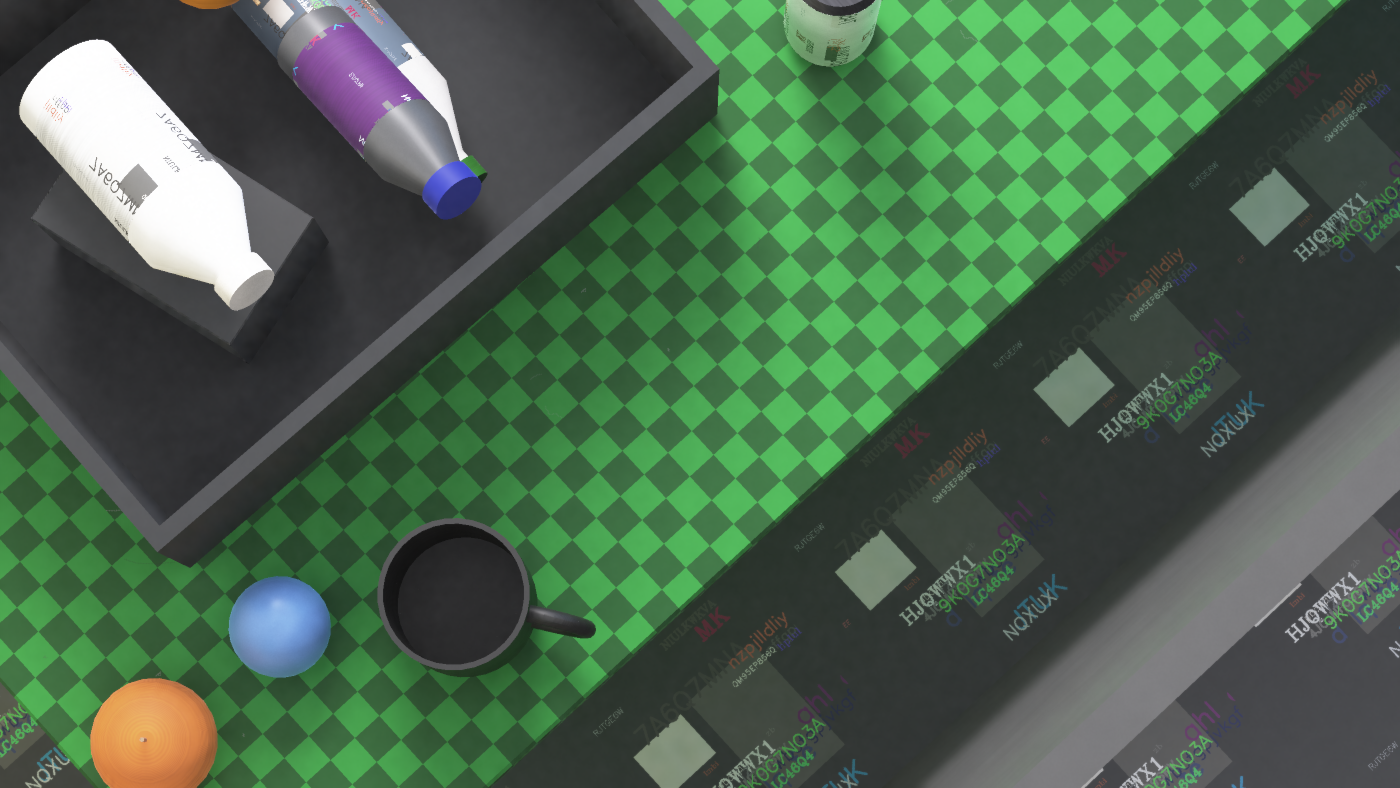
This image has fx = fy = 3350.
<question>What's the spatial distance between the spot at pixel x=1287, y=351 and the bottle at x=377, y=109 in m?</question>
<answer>That's roughly 0.99 meters.</answer>
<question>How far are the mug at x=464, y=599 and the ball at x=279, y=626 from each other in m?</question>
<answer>I get 0.11 meters.</answer>
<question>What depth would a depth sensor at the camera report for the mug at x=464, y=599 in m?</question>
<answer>It's 1.91 meters away.</answer>
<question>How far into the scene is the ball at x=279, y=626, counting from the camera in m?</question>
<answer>About 1.85 meters from the camera.</answer>
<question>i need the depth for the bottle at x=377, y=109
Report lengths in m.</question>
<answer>1.81 meters from the camera.</answer>
